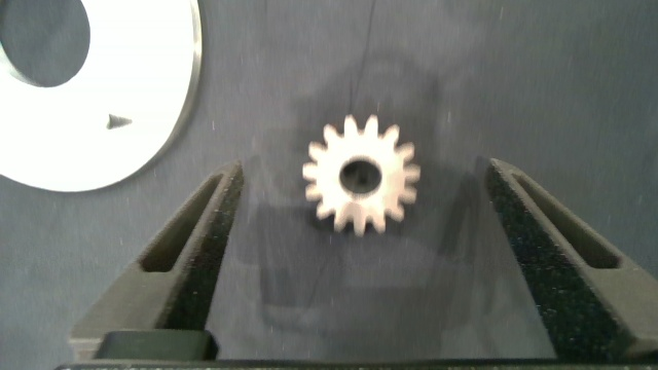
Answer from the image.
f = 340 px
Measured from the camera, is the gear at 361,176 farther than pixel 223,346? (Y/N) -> N
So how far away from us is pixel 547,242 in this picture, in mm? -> around 88mm
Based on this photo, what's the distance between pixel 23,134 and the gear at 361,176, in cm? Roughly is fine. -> around 15cm
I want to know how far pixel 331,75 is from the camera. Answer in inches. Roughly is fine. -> around 5in
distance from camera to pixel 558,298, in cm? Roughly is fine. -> around 8cm
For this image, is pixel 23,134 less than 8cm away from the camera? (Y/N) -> N
